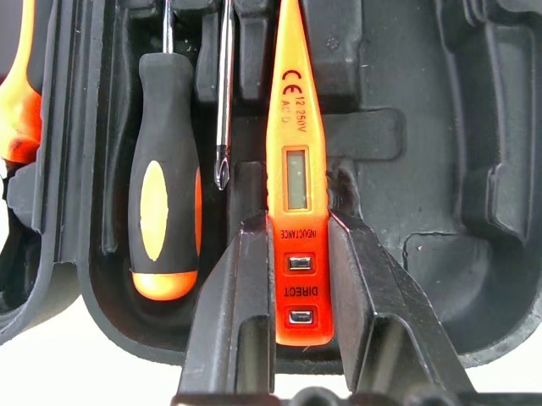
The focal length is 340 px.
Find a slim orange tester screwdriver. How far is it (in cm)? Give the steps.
Pixel: (291, 127)
Edge pixels: (267, 174), (326, 171)
Size in pixels = sqrt((326 - 267)**2 + (174 - 171)**2) = 59 px
Real size ~ 1.7 cm
Depth = focal length * real size / size in pixels = 340 * 1.7 / 59 = 9.8 cm
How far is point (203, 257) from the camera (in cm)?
11.7
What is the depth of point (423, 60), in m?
0.118
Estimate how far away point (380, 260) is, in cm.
7.0
